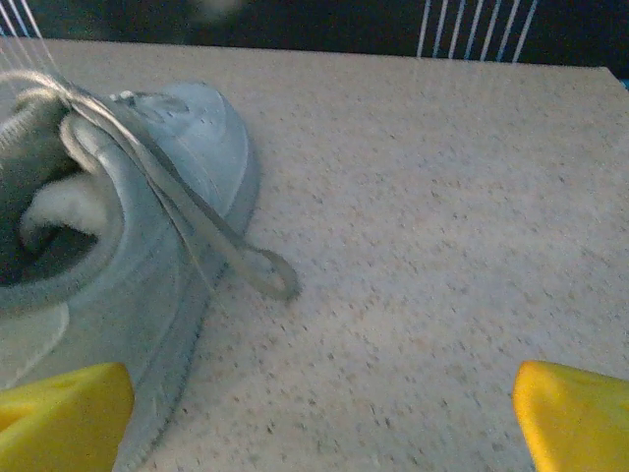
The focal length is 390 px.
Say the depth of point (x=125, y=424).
9.3 centimeters.
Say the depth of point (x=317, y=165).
30.8 centimeters.
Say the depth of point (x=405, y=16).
43.4 centimeters.
